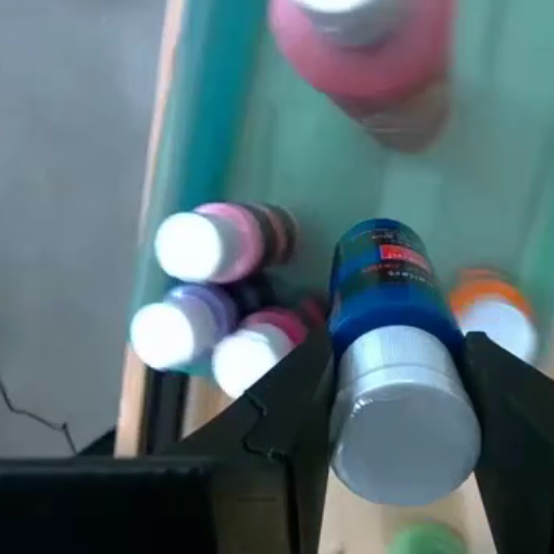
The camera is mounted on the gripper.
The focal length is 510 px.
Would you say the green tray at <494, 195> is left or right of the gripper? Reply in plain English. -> Going by the photo, right.
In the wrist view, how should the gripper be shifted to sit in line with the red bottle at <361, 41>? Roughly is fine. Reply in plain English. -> Shift it 0 in to the left and 3 in up.
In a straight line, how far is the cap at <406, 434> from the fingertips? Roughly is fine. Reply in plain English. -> That's about 1 in.
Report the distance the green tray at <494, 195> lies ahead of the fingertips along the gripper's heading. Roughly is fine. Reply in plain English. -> Estimated 6 in.
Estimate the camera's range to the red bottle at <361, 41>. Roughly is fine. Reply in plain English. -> It's about 5 in away.
